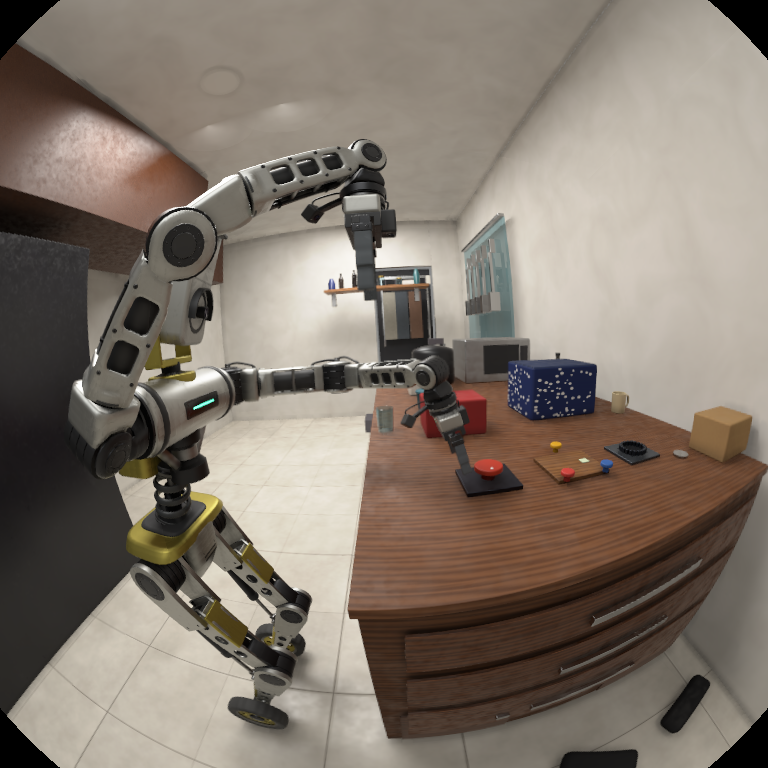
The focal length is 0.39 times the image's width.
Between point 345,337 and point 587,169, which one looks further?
point 345,337

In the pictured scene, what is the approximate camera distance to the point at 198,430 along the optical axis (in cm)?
52.5

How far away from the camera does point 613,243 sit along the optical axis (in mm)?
1148

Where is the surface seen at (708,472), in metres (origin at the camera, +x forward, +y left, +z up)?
(0.457, -0.889, -0.242)

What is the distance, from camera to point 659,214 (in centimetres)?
77.5

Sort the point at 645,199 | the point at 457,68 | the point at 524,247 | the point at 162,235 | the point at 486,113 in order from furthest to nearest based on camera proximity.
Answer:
1. the point at 524,247
2. the point at 486,113
3. the point at 457,68
4. the point at 645,199
5. the point at 162,235

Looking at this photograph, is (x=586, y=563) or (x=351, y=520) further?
(x=351, y=520)

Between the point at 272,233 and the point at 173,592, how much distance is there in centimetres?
485.1

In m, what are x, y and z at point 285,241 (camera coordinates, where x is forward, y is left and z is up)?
(4.234, 1.549, 2.241)

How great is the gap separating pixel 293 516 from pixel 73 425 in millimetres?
1998

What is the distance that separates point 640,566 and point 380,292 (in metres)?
4.507

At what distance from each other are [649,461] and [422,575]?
738 mm

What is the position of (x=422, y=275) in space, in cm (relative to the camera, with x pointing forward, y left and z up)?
(428.8, -57.3, 161.4)

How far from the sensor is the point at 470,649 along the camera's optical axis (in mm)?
360

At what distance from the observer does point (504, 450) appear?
0.871 m

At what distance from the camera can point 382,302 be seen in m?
4.377

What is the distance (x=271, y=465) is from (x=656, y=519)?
122.55 inches

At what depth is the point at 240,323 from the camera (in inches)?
175.08

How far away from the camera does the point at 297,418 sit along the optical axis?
4.703m

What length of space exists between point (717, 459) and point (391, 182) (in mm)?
3598

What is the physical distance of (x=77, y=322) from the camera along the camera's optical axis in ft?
3.358

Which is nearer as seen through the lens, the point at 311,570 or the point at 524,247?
the point at 311,570

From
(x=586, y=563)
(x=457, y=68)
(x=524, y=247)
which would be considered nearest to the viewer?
(x=586, y=563)
